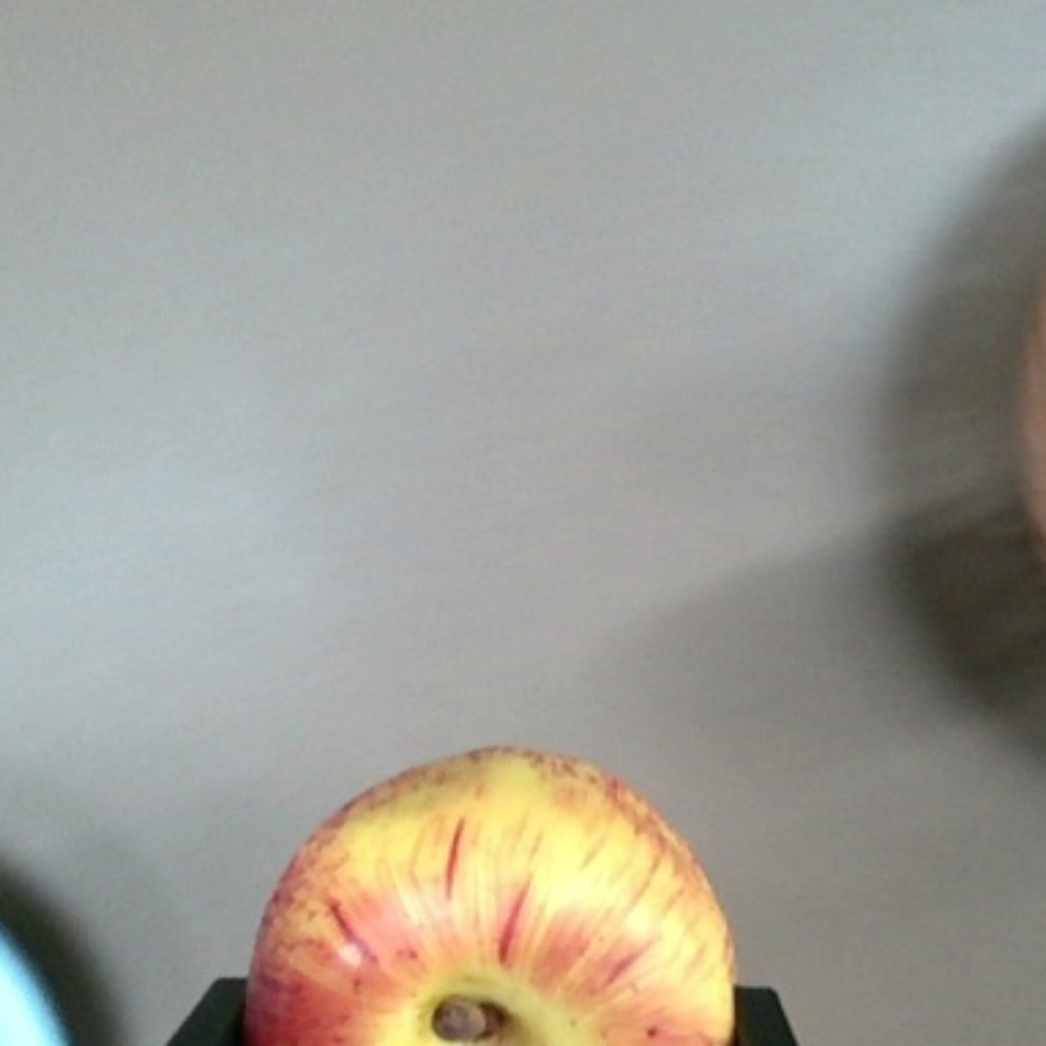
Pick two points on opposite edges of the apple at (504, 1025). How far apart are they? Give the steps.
Actual span ≈ 6.3 cm
Edges: (246, 1007), (731, 1041)
Span in pixels = sqrt((731 - 246)^2 + (1041 - 1007)^2) = 486 px
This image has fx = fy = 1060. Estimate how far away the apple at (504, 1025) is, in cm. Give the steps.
Distance = focal length * actual span / span in pixels = 1060 * 6.3 / 486 = 13.7 cm
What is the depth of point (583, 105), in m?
0.330
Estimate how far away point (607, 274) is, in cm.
34.0
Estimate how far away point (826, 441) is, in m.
0.349
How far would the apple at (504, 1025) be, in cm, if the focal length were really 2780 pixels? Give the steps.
Distance = focal length * actual span / span in pixels = 2780 * 6.3 / 486 = 36.0 cm
